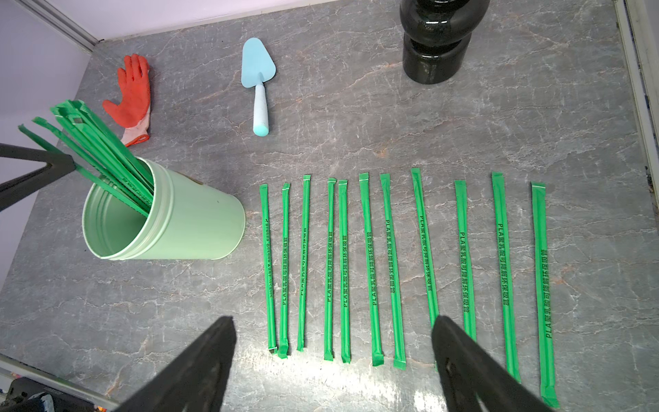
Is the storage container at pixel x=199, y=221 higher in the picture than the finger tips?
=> yes
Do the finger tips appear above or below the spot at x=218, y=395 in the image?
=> above
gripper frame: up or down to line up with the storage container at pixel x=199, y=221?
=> down
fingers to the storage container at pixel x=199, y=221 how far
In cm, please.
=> 27.4 centimeters
